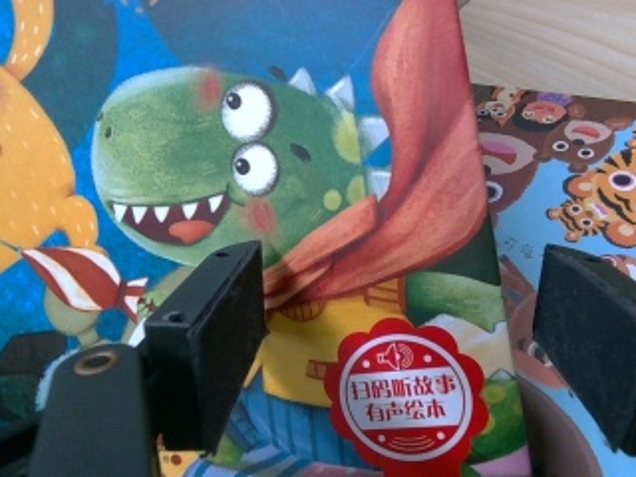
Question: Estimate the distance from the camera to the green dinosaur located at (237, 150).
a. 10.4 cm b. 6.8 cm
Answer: a

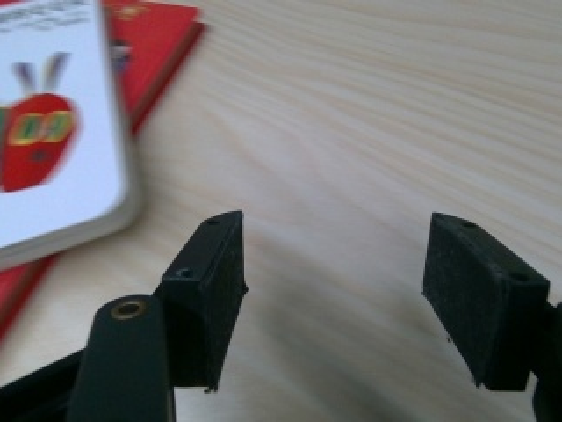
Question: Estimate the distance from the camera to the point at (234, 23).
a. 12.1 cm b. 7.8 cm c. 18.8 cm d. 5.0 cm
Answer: c

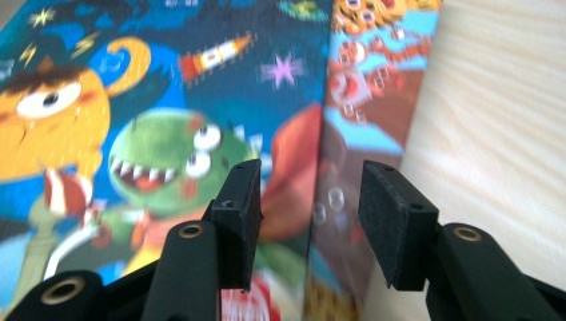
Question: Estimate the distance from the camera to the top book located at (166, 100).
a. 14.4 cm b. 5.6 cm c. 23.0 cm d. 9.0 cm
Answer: a

